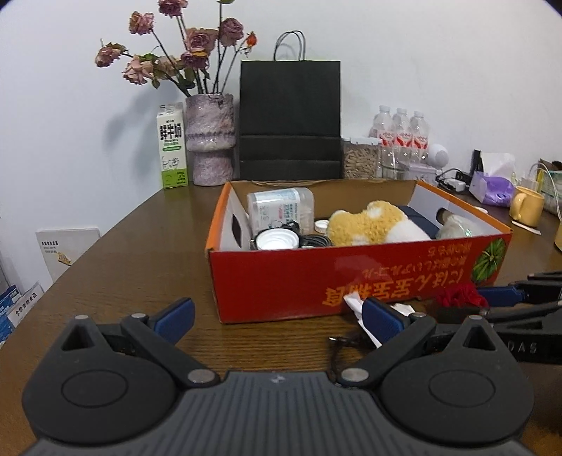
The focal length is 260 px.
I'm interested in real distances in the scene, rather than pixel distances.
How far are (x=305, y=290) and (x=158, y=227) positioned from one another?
0.32 m

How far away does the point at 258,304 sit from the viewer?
206 mm

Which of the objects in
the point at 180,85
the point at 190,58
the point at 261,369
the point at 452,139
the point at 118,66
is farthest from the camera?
the point at 452,139

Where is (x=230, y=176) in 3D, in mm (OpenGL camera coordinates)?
(-131, 157, -688)

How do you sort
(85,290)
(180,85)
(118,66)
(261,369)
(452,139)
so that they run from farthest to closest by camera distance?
(452,139) > (118,66) > (180,85) > (85,290) > (261,369)

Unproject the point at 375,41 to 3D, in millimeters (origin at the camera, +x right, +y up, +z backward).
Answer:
(294, 590, -598)

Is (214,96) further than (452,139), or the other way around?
(452,139)

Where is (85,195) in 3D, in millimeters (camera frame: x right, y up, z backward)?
(-718, 146, -771)

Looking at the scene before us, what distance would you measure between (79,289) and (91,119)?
0.74 metres

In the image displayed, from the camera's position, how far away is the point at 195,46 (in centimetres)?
43.5

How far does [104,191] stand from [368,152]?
0.87 meters

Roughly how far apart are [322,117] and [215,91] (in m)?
0.27

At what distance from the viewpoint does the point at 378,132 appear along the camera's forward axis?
26.61 inches

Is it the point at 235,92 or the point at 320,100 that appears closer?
the point at 320,100

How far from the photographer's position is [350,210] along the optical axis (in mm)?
424

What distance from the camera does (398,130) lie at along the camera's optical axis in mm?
689

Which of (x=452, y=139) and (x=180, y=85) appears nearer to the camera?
(x=180, y=85)

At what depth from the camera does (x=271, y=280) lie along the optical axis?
19.6cm

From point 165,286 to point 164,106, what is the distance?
0.57 metres

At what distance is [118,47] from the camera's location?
0.44 m

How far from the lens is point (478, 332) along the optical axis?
7.3cm

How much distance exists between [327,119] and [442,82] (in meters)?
0.48

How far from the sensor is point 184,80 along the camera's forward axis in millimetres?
544
